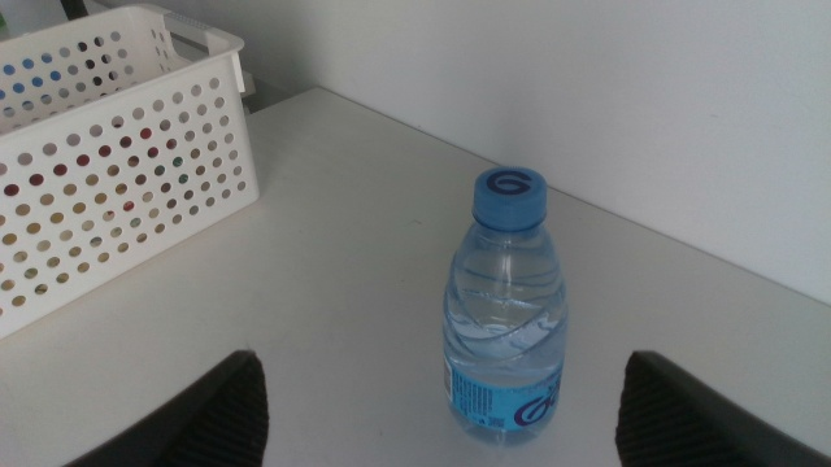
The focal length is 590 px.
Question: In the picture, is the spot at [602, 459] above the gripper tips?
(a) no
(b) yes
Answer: (a) no

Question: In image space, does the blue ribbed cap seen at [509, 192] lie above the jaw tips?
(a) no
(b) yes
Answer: (b) yes

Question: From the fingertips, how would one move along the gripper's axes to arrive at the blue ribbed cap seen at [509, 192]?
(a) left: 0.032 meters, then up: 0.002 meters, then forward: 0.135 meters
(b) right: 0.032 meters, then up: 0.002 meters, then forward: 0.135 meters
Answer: (b) right: 0.032 meters, then up: 0.002 meters, then forward: 0.135 meters

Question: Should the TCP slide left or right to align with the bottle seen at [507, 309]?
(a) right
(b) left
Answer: (a) right

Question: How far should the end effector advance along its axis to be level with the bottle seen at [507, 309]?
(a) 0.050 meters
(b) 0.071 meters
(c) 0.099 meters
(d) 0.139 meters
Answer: (d) 0.139 meters

